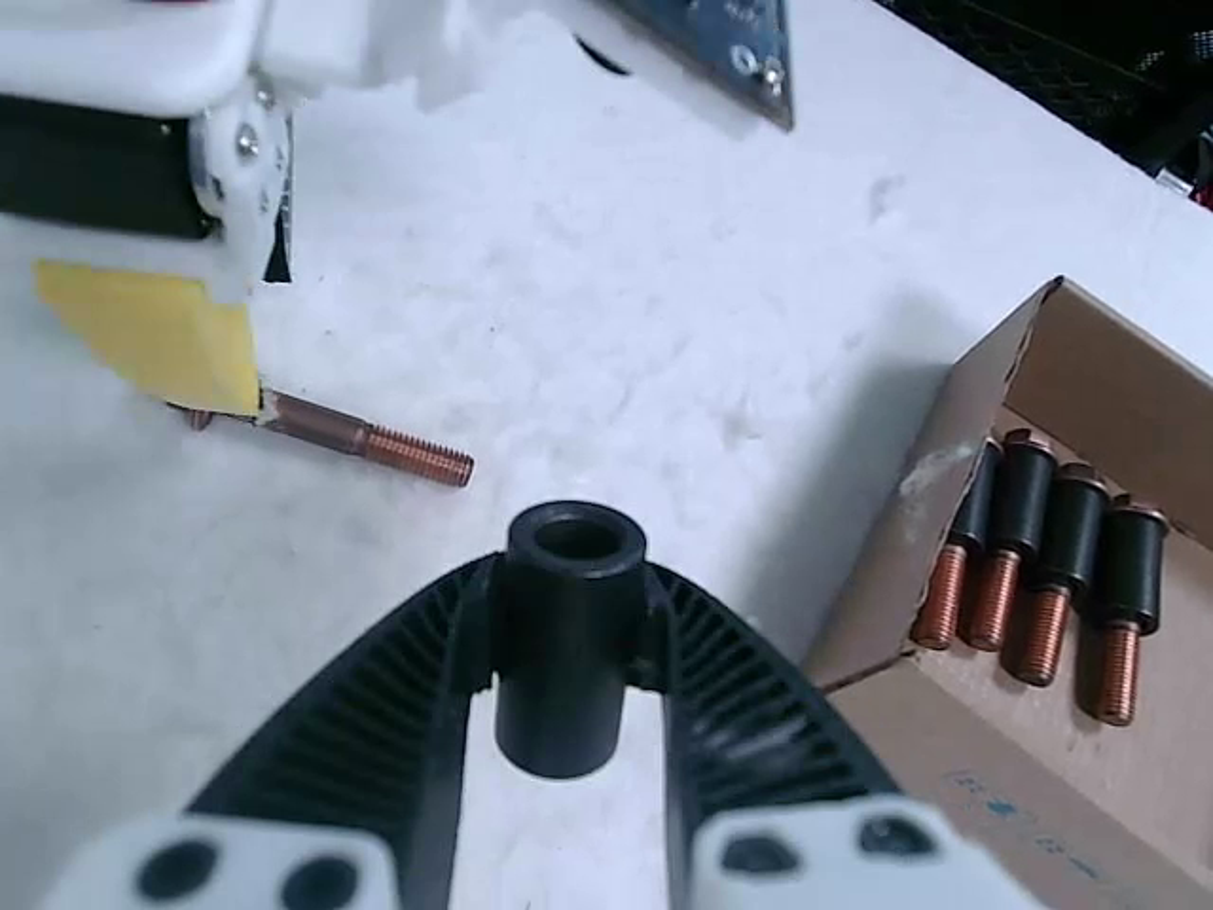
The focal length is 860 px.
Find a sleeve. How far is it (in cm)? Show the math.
Location: (565, 655)
Endpoints: (579, 503), (579, 776)
Span in pixels = 776 − 503 = 273 px
Actual span ≈ 4.1 cm
Distance from the camera = focal length × actual span / span in pixels = 860 × 4.1 / 273 = 12.9 cm
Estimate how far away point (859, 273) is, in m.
0.306
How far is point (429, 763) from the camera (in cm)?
9.0
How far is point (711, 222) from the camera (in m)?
0.298
